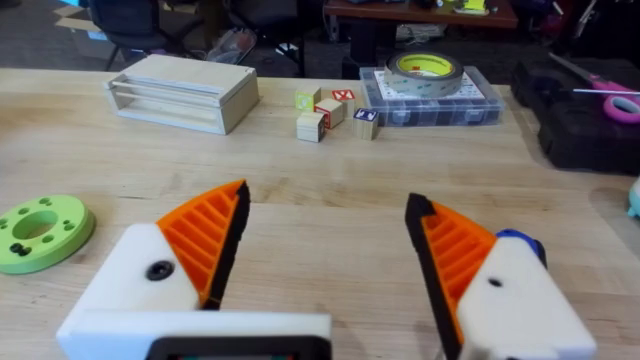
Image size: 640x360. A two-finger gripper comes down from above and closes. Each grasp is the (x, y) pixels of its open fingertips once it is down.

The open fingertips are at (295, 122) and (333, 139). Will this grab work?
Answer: Yes

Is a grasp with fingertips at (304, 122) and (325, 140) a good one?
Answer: Yes

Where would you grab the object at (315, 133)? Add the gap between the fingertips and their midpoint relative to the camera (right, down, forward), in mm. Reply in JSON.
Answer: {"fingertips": [[294, 128], [329, 135]], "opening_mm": 52, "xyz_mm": [-18, -58, 500]}

